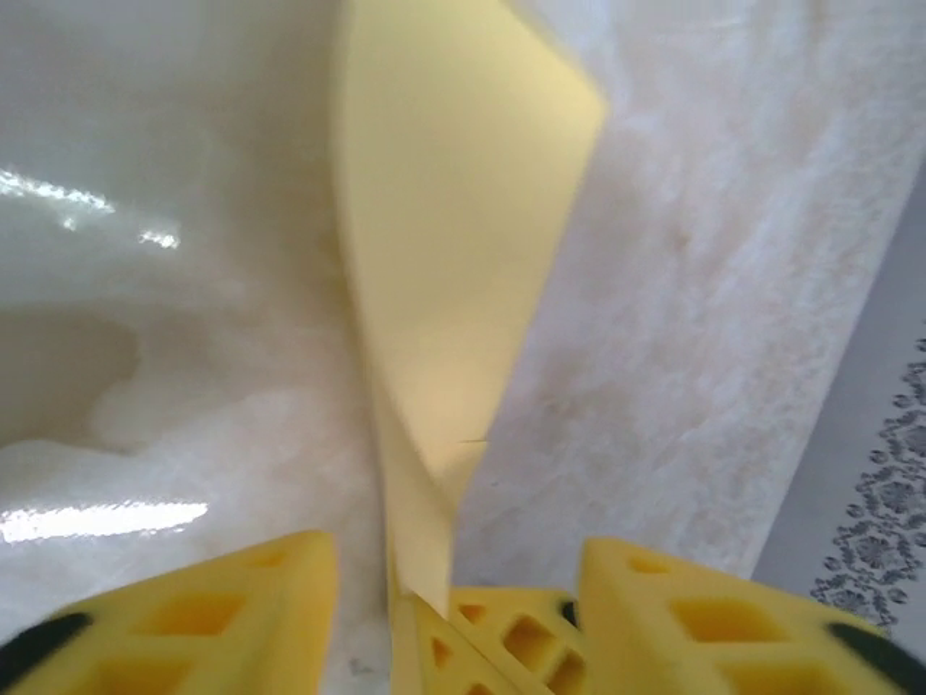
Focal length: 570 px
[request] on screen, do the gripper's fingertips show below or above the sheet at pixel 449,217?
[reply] below
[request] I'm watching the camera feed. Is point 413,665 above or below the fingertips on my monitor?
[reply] below
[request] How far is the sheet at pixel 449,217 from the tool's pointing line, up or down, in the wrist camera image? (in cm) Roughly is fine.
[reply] up by 4
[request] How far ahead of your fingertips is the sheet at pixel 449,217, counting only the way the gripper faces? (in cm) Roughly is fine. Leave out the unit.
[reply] 7
